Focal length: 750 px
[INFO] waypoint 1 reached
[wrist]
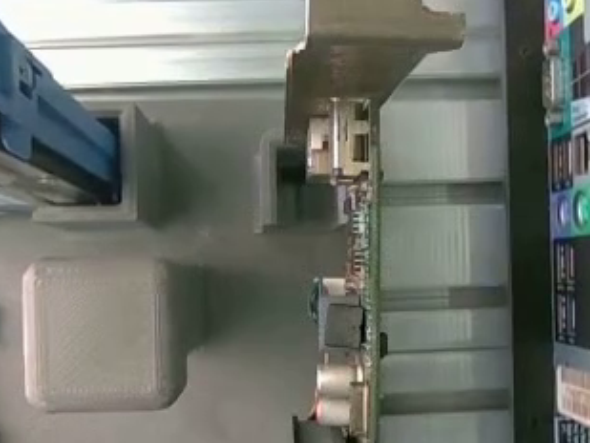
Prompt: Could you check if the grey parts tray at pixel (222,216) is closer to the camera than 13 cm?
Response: no

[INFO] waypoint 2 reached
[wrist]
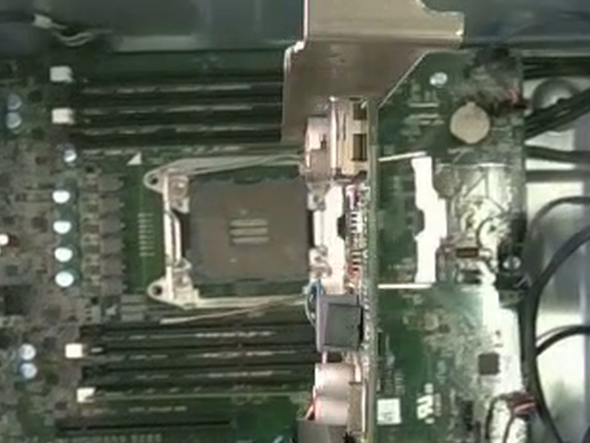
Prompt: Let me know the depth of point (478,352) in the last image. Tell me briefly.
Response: Depth: 38.3 cm.

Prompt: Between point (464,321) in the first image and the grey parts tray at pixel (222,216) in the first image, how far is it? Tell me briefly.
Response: 10.0 cm or so.

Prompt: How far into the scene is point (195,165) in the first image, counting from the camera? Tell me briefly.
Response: About 28.3 cm.

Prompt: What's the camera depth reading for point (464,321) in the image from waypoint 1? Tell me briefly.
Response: 28.6 cm, roughly.

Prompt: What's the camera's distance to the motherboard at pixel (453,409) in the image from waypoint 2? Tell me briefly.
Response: Depth: 38.0 cm.

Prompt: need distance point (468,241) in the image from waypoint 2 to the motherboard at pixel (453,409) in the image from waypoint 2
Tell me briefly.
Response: Best guess: 8.7 cm.

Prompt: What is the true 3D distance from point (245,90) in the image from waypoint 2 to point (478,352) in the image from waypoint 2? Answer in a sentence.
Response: I'd say 17.8 cm.

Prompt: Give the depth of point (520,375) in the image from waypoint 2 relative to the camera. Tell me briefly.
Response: Approximately 38.3 cm.

